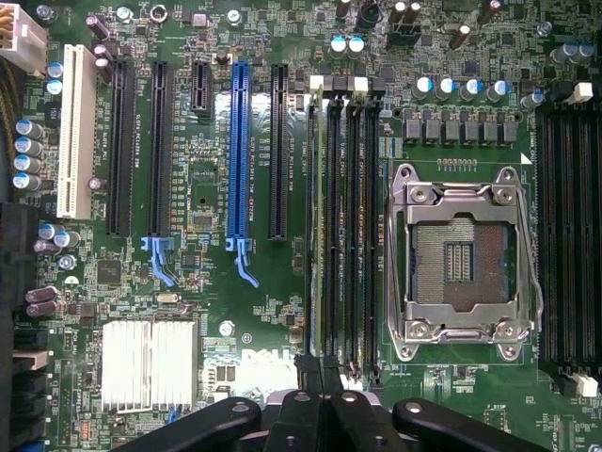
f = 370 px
How far is the ram at (320, 226) from where the picture was taken?
(1) 31 cm (2) 19 cm (3) 12 cm (4) 52 cm
Answer: (2) 19 cm
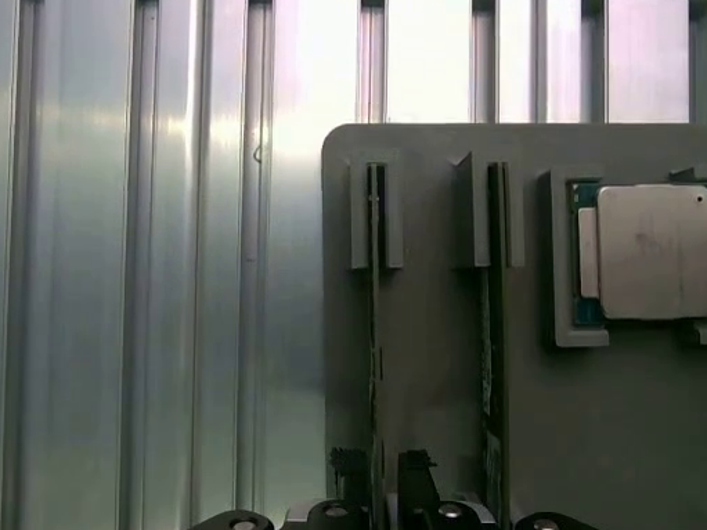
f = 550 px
How far is the grey holder tray at (440, 342) from where the picture was taken?
(1) 36 cm (2) 18 cm
Answer: (2) 18 cm
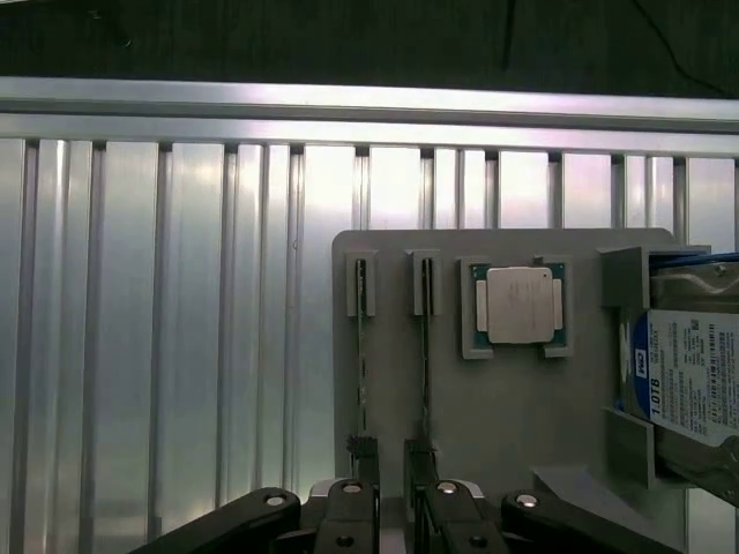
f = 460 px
How far is the square silver processor at (516, 305) from where the picture was taken?
(1) 68 cm (2) 42 cm (3) 26 cm
Answer: (3) 26 cm
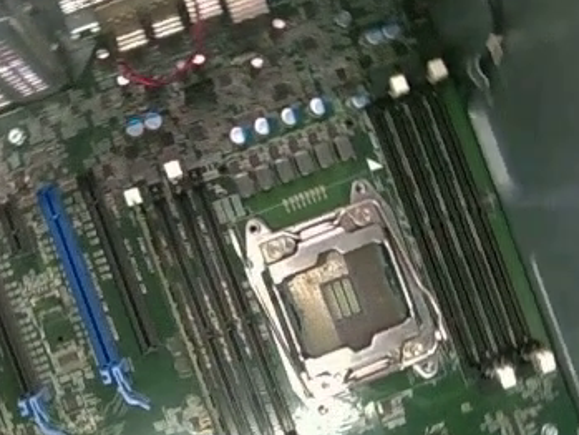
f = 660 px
How far is the socket at (334, 296) from where the picture was taken?
(1) 69 cm (2) 33 cm (3) 7 cm (4) 15 cm
Answer: (2) 33 cm
